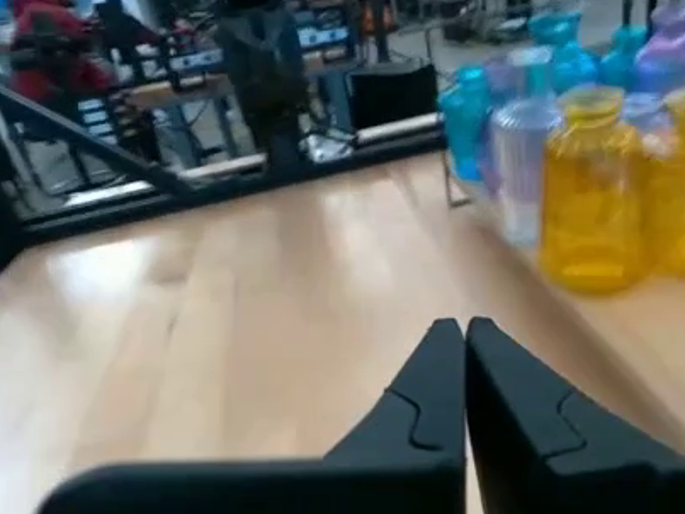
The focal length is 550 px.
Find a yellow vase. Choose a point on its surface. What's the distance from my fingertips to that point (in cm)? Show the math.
Where the fingertips would meet: pixel (458, 350), depth ≈ 10.9 cm
Yellow vase: pixel (592, 254), depth ≈ 32.6 cm
Ahead = object depth - fingertip depth = 32.6 - 10.9 = 21.7 cm
Right of the fingertips ≈ 10.1 cm
Down from the fingertips ≈ -1.9 cm
Distance = √(ahead² + right² + down²) = √(21.7² + 10.1² + (-1.9)²) = 24.0 cm
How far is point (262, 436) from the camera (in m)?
0.331
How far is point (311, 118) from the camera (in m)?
0.764
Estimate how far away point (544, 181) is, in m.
0.326
